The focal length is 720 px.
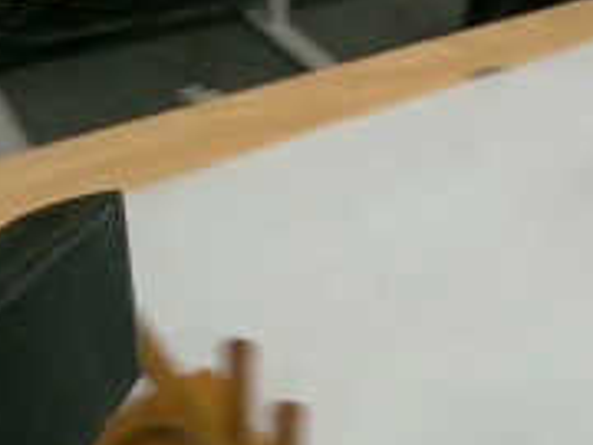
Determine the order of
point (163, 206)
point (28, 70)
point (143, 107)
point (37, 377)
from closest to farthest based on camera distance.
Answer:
point (37, 377) → point (163, 206) → point (143, 107) → point (28, 70)

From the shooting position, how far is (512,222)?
15.40 inches

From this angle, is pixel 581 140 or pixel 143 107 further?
pixel 143 107

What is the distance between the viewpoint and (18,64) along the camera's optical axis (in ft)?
5.950

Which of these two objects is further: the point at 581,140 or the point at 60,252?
the point at 581,140

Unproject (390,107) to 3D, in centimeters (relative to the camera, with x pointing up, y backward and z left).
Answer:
(7.9, -48.6, -6.5)

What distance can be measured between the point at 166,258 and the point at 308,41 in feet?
5.181

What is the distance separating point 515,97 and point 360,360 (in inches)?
10.76

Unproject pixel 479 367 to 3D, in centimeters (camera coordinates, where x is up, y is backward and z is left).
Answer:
(-6.4, -31.2, -8.1)

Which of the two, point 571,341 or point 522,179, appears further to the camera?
point 522,179

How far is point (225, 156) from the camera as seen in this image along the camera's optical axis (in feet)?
1.539

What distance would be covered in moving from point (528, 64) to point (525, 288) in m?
0.259

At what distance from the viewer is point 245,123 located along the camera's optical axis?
19.73 inches

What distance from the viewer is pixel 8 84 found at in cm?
173.8

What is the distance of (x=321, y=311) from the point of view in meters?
0.340

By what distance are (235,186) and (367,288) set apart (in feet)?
0.350

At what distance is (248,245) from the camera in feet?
1.233

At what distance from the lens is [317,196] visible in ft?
1.336

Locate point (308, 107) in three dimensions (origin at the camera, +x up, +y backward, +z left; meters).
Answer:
(0.084, -0.521, -0.010)

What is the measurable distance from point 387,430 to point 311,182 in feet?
0.559

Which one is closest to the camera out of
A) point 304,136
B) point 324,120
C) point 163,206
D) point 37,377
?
point 37,377

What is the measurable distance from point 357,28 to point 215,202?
1.720 meters

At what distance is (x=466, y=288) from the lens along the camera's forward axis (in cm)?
35.1
